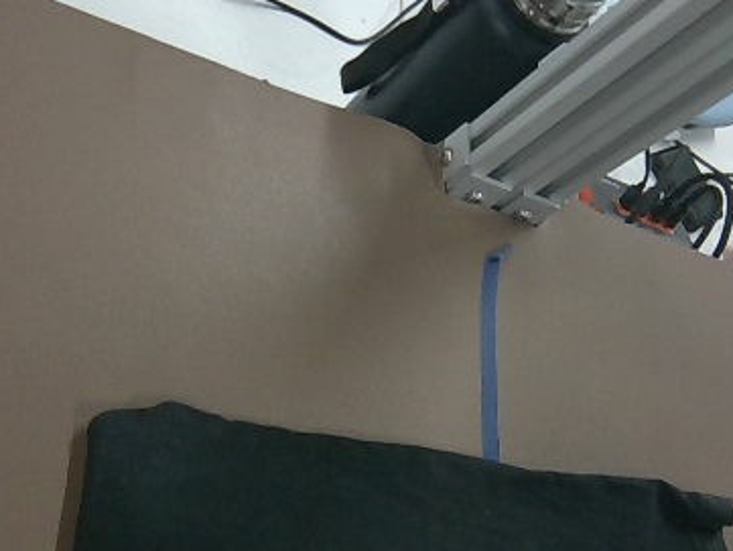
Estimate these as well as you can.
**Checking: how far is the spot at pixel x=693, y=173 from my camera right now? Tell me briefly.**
Looks like 68.4 centimetres.

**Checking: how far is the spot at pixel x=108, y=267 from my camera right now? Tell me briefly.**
Looks like 38.4 centimetres.

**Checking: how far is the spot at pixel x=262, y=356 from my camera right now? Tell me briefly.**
Looks like 40.5 centimetres.

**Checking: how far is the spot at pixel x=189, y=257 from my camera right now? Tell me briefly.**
Looks like 40.5 centimetres.

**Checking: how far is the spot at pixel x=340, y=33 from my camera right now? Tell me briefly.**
Looks like 65.7 centimetres.

